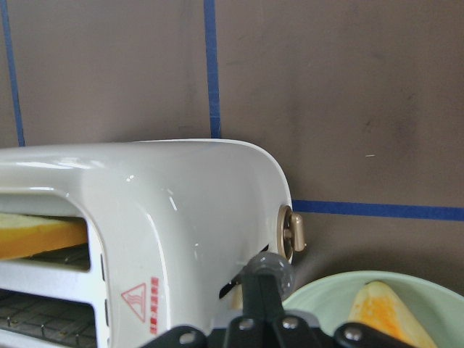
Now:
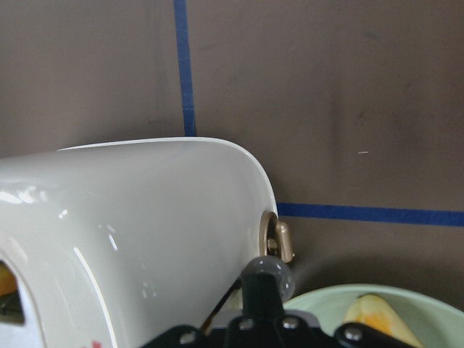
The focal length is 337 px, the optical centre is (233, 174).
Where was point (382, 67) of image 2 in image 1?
[387, 82]
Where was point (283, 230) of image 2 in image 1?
[298, 221]
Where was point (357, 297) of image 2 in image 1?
[364, 284]
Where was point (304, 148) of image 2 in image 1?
[318, 151]
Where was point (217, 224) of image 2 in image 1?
[250, 211]
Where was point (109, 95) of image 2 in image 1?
[143, 103]
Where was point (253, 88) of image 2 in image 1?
[274, 98]
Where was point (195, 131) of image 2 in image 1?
[220, 135]
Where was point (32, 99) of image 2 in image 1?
[70, 106]
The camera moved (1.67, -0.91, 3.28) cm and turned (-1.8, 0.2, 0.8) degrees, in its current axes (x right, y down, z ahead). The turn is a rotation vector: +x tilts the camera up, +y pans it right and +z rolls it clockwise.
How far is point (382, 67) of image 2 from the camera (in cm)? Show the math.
Same point in image 1: (387, 82)
Lens distortion: small
With the camera's turn undone = (387, 82) rotated by (1.8, -0.2, -0.8) degrees = (386, 69)
Shift in x = 386 - 382 = 4 px, too small to triangulate
Depth ≈ 20.6 cm
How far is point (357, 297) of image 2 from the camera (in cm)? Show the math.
Same point in image 1: (364, 284)
Lens distortion: small
With the camera's turn undone = (364, 284) rotated by (1.8, -0.2, -0.8) degrees = (363, 270)
Shift in y = 270 - 297 = -27 px
Pixels from centre = 270 - 174 = 96 px
Depth = (focal length · move down - pixels from centre · move ahead) / shift = (337 · (-0.91) - 96 · 3.28) / (-27) = (-306.67 - 314.88) / (-27) = -621.55 / (-27) = 23.0 cm
